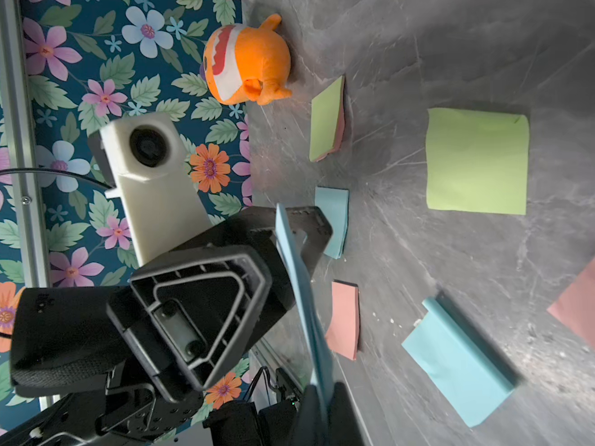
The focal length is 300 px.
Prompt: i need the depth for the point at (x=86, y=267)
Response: Approximately 0.640 m.

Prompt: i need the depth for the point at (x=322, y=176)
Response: Approximately 0.391 m.

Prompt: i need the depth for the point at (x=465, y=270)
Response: Approximately 0.215 m.

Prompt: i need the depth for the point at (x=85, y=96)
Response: Approximately 0.614 m.

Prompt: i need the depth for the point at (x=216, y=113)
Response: Approximately 0.718 m.

